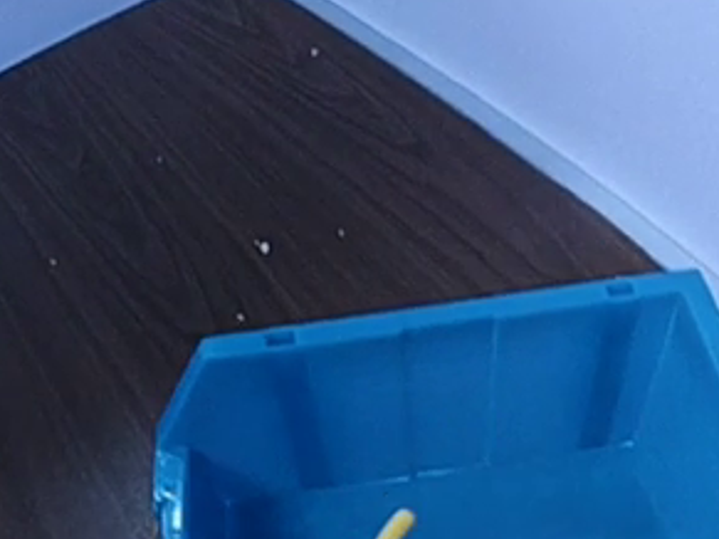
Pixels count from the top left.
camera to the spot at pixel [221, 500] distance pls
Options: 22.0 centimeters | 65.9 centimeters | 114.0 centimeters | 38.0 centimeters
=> 38.0 centimeters
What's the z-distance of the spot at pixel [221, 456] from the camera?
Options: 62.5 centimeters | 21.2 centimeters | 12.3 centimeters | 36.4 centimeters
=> 36.4 centimeters
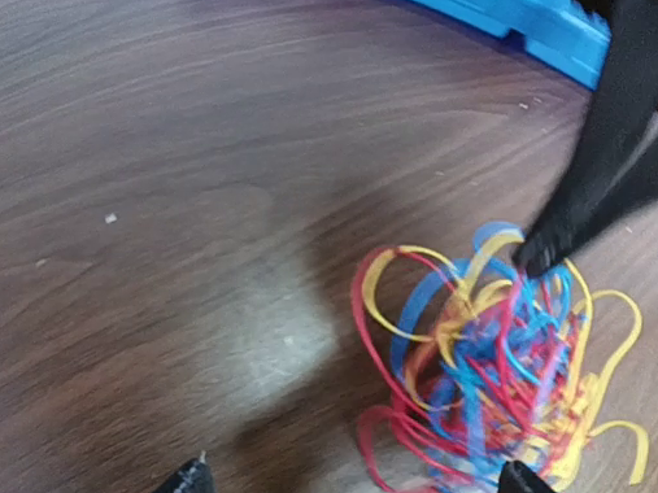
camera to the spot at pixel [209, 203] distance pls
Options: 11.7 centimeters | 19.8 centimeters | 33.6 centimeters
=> 19.8 centimeters
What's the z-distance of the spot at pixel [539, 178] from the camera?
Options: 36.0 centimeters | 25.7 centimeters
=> 25.7 centimeters
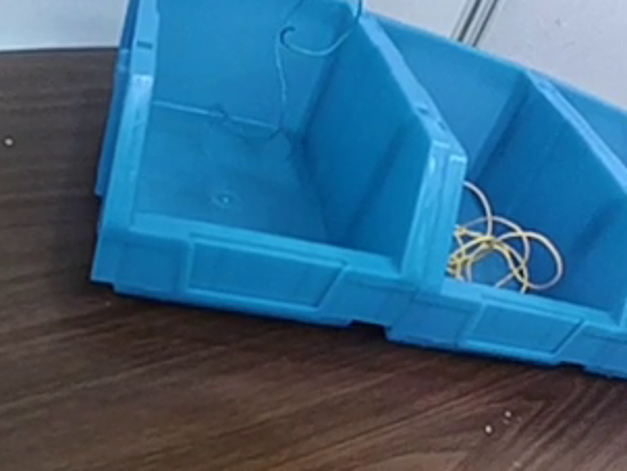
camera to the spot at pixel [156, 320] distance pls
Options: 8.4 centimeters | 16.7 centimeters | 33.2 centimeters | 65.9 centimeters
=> 33.2 centimeters
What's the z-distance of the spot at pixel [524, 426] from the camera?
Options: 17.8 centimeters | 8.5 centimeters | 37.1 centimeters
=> 37.1 centimeters
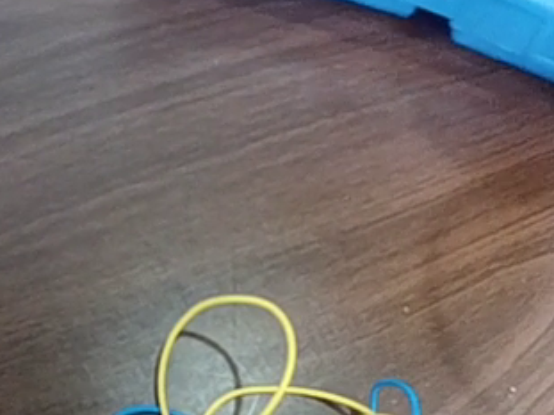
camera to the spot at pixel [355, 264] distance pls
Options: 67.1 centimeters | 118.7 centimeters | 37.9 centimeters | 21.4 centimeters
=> 21.4 centimeters
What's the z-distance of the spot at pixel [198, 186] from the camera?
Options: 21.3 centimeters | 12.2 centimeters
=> 21.3 centimeters
